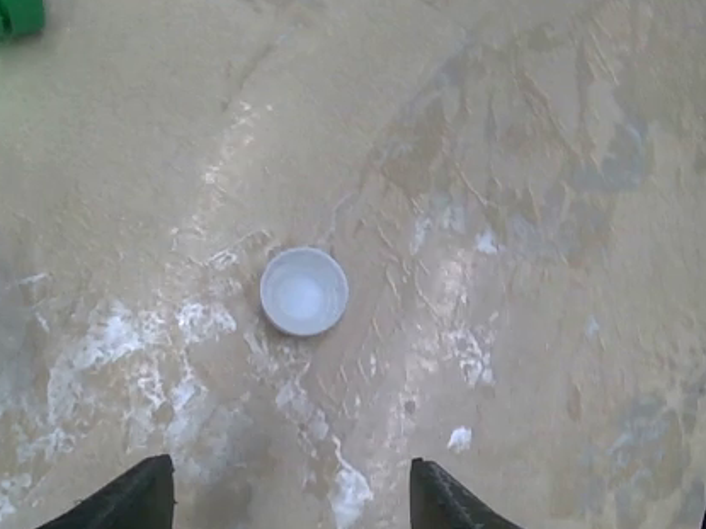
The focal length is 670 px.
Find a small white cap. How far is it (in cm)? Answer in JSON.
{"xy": [305, 284], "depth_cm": 23.6}
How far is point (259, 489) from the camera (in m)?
0.239
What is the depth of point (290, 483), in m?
0.240
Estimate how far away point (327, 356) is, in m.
0.246
